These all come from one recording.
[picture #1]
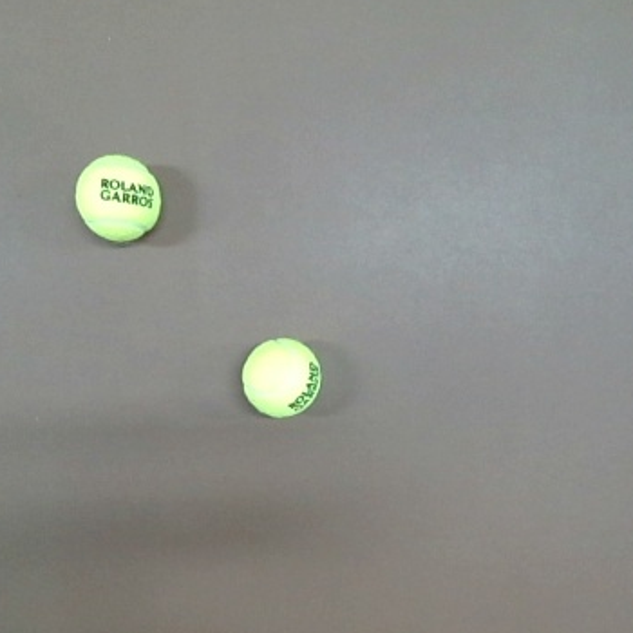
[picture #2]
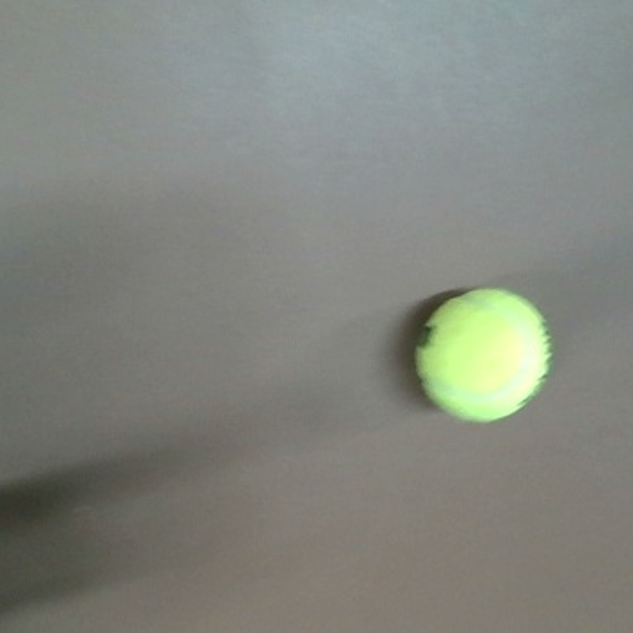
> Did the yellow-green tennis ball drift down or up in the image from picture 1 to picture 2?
down
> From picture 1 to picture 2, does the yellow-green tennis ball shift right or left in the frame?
right
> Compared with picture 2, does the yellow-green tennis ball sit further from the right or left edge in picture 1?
right
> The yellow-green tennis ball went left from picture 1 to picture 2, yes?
no
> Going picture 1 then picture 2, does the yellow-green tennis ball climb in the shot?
no
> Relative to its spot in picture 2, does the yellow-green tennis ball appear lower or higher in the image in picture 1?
higher
